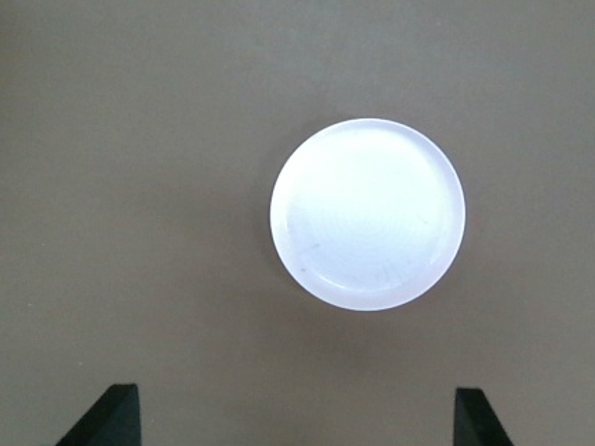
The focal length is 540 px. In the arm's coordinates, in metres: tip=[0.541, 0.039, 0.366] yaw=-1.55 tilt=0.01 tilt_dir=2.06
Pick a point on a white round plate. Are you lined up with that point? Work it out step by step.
White round plate: at (367, 209)
Where the gripper would land: (326, 220)
Offset right in the picture ≈ 0.040 m
Offset up in the picture ≈ 0.010 m
Picture right, in the arm's axes = (cos(yaw), sin(yaw)) = (cos(-1.55), sin(-1.55)) = (0.021, -1.000)
Picture up, in the arm's axes = (-sin(yaw), cos(yaw)) = (1.000, 0.021)
Move = offset right * picture right + offset up * picture up = 0.040 * (0.021, -1.000) + 0.010 * (1.000, 0.021) = (0.011, -0.040) m
Goal = tip + move = (0.541, 0.039) + (0.011, -0.040) = (0.552, -0.001) m
Distance to move = sqrt(0.011^2 + (-0.040)^2) = 0.041 m
Lined up (within 0.02 m)? 0.041 >= 0.02, so no
